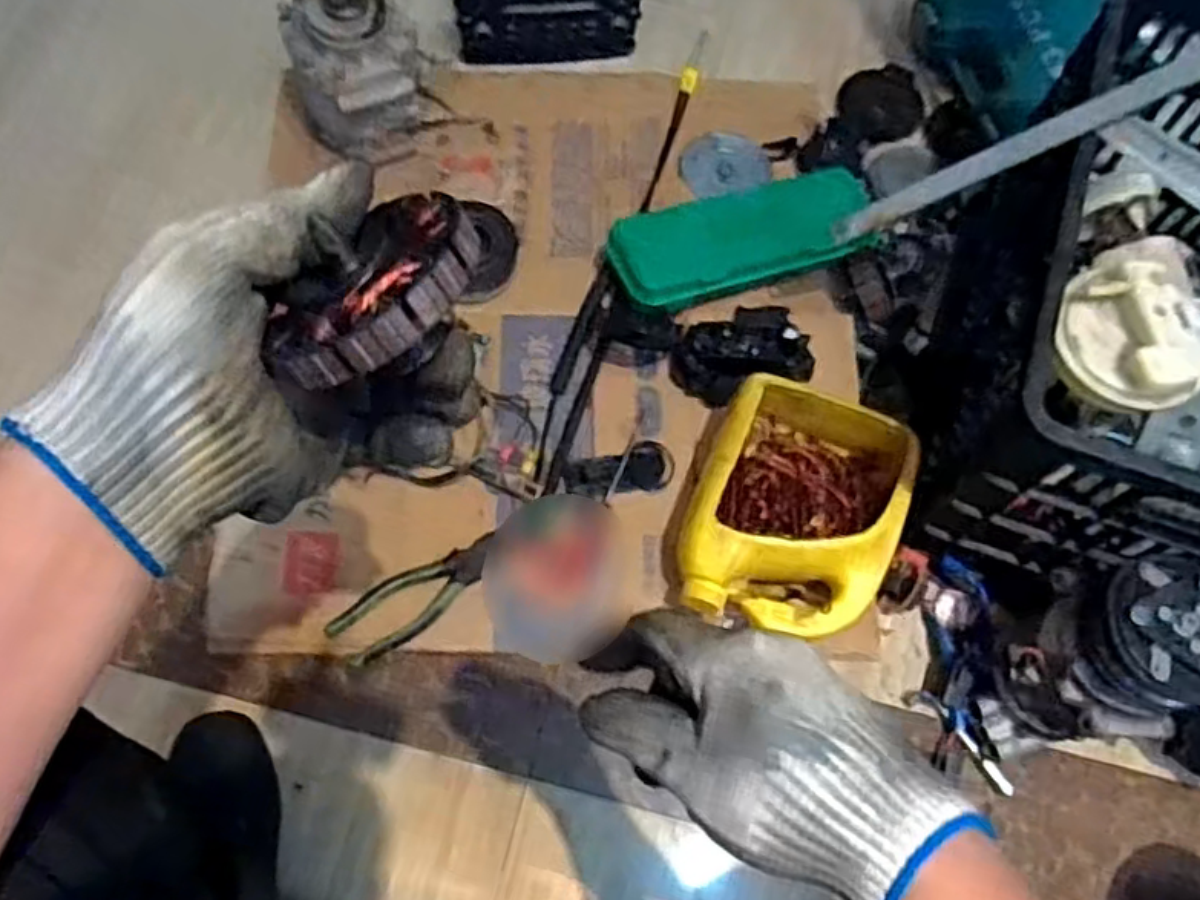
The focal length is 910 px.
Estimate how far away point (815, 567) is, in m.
0.788
